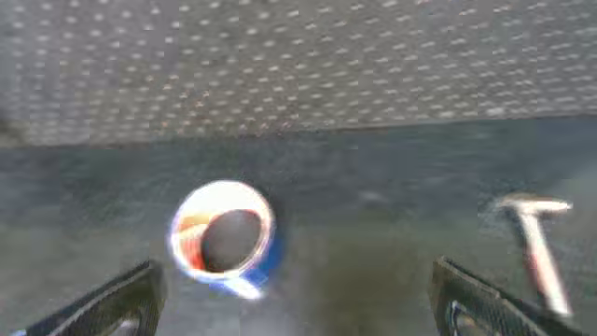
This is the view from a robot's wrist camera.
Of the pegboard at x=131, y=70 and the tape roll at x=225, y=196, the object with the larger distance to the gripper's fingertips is the pegboard.
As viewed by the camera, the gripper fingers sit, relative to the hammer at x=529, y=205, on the left.
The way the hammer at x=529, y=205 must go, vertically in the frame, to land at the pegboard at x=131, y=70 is up.
